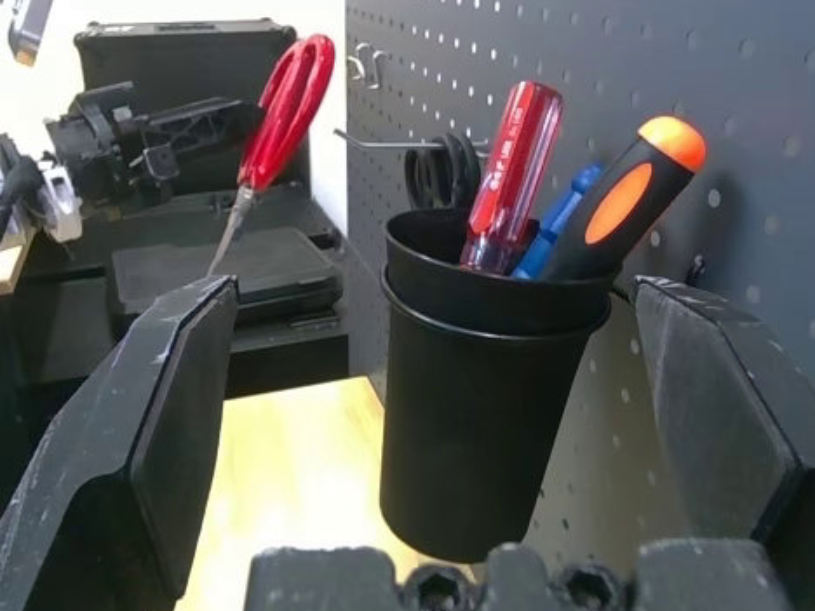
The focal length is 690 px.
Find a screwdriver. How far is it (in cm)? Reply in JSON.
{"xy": [643, 181], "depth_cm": 21.4}
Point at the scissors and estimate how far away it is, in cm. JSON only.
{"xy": [298, 96], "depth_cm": 36.8}
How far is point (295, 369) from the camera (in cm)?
101.6
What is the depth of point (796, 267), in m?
0.207
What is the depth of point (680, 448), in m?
0.104
